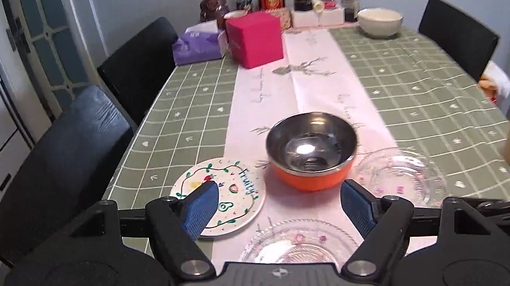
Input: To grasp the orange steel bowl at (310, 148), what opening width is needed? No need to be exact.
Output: Around 12 cm, I'd say.
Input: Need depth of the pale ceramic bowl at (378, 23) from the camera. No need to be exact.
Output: Close to 78 cm.
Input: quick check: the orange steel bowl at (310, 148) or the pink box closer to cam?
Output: Looks like the orange steel bowl.
